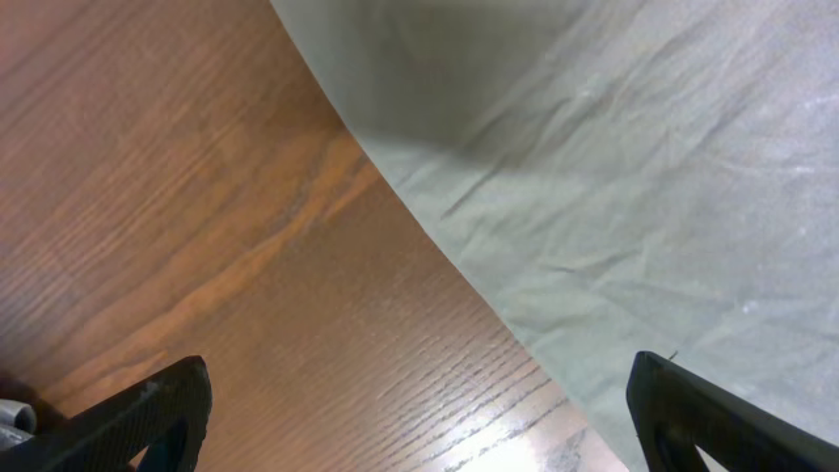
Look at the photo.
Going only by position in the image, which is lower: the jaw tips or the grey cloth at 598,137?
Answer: the jaw tips
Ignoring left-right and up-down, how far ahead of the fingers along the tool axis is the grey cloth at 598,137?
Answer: 0.139m
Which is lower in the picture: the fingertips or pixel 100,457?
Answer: pixel 100,457
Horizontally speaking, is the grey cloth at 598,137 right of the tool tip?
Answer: yes
